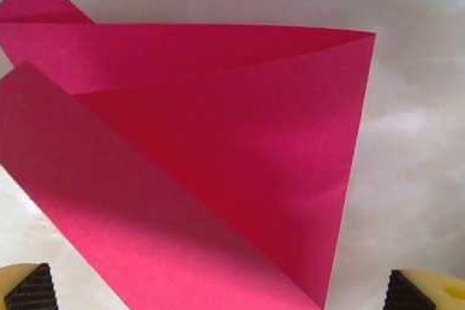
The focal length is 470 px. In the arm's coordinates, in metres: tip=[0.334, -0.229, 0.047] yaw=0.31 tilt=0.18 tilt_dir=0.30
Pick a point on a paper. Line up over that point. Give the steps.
Paper: pixel (183, 149)
Spot straight below the gripper: (197, 193)
Error right in the image ≈ -0.004 m
Error up in the image ≈ 0.019 m
Image right, in the arm's axes = (cos(yaw), sin(yaw)) = (cos(0.31), sin(0.31)) = (0.952, 0.305)
Image up, in the arm's axes = (-sin(yaw), cos(yaw)) = (-0.305, 0.952)
Move = error right · image right + error up · image up = -0.004 · (0.952, 0.305) + 0.019 · (-0.305, 0.952) = (-0.010, 0.017) m
Goal = tip + move = (0.334, -0.229) + (-0.010, 0.017) = (0.324, -0.212) m
Length of the move = √((-0.010)² + 0.017²) = 0.01972 m
Lined up already (within 0.02 m)? 0.01972 < 0.02, so yes
